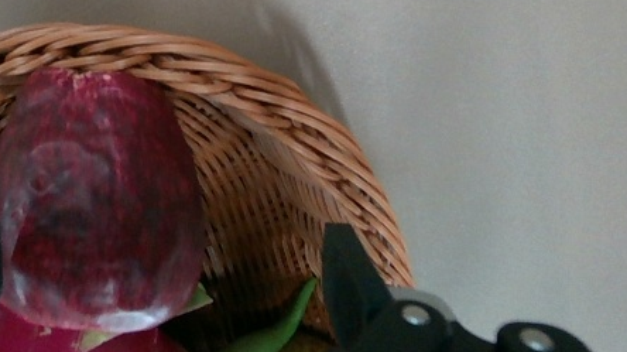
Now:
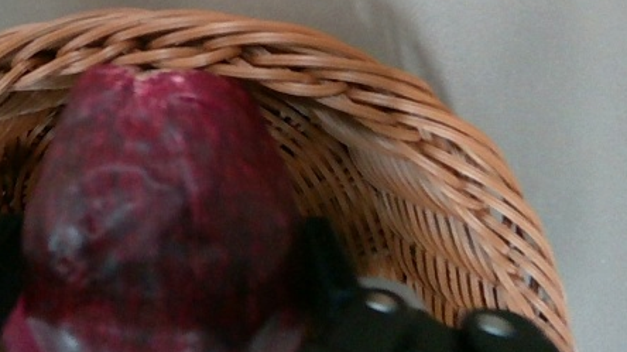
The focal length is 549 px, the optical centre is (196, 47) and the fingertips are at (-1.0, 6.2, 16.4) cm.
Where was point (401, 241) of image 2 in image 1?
[297, 211]
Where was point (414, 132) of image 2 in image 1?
[287, 121]
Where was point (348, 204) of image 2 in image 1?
[253, 181]
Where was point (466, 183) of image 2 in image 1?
[328, 161]
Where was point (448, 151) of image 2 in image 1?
[315, 137]
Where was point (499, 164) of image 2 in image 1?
[354, 148]
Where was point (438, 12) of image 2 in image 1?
[332, 22]
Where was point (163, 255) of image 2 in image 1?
[94, 205]
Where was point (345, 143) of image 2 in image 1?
[249, 130]
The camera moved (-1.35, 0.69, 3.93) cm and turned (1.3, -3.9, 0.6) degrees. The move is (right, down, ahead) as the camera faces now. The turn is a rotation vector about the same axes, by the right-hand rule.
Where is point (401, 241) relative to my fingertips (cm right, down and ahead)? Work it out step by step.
Same point in image 1: (297, 211)
Lens distortion: small
With the camera's turn undone = (297, 211) rotated by (-1.3, 3.9, -0.6) degrees = (339, 226)
Parallax in x = 339 - 401 = -62 px
Pixels from centre = 339 - 196 = 143 px
Depth = (focal length * move right - pixels from centre * move ahead) / parallax = (549 * (-1.35) - 143 * 3.93) / (-62) = (-741.15 - 561.99) / (-62) = -1303.14 / (-62) = 21.0 cm
Right of the camera = (x - centre x) * depth / focal length = (401 - 196) * 21.0 / 549 = 7.8 cm
Down from the camera = (y - centre y) * depth / focal length = (241 - 47) * 21.0 / 549 = 7.4 cm
From the fingertips = (right, down, depth) - fingertips = (7.8, 7.4, 21.0) - (-1.0, 6.2, 16.4) = (8.8, 1.2, 4.6) cm
If I closed now, would that point be between the fingertips? no
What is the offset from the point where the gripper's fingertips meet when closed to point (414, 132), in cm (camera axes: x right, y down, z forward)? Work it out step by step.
Same point in image 1: (287, 121)
Lens distortion: small
With the camera's turn undone = (287, 121) rotated by (-1.3, 3.9, -0.6) degrees = (327, 134)
Parallax in x = 327 - 414 = -87 px
Pixels from centre = 327 - 196 = 131 px
Depth = (focal length * move right - pixels from centre * move ahead) / parallax = (549 * (-1.35) - 131 * 3.93) / (-87) = (-741.15 - 514.83) / (-87) = -1255.98 / (-87) = 14.4 cm
Right of the camera = (x - centre x) * depth / focal length = (414 - 196) * 14.4 / 549 = 5.7 cm
Down from the camera = (y - centre y) * depth / focal length = (132 - 47) * 14.4 / 549 = 2.2 cm
From the fingertips = (right, down, depth) - fingertips = (5.7, 2.2, 14.4) - (-1.0, 6.2, 16.4) = (6.7, -4.0, -2.0) cm
If I closed now, would that point be between the fingertips? no
